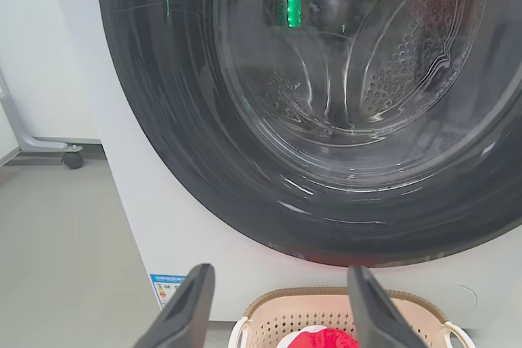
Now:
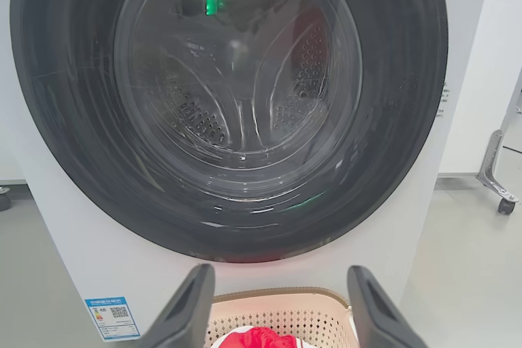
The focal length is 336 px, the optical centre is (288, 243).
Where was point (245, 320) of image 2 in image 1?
[317, 318]
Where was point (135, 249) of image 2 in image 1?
[206, 226]
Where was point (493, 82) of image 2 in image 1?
out of view
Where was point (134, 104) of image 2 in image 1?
[226, 54]
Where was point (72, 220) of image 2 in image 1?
[143, 187]
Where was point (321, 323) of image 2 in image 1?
hidden
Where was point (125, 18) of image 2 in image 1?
out of view
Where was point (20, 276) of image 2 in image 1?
[85, 237]
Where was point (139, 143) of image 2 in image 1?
[226, 103]
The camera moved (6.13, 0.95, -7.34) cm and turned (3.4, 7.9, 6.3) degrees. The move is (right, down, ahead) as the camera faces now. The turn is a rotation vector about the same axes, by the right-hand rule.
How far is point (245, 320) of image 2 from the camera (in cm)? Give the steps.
In image 1: (317, 318)
Lens distortion: small
With the camera's turn undone = (317, 318) rotated by (-3.4, -7.9, -6.3) degrees = (280, 338)
Parallax in x = 280 − 245 = 35 px
Pixels from centre = 280 − 288 = -8 px
Depth = (focal length × move right − pixels from centre × move ahead) ÷ parallax = (336 × 6.13 − (-8) × (-7.34)) ÷ 35 = (2059.68 − 58.72) ÷ 35 = 2000.96 ÷ 35 = 57.2 cm
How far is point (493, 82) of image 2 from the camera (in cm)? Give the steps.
In image 1: out of view, so can't triangulate
Depth by eye ≈ 100.5 cm
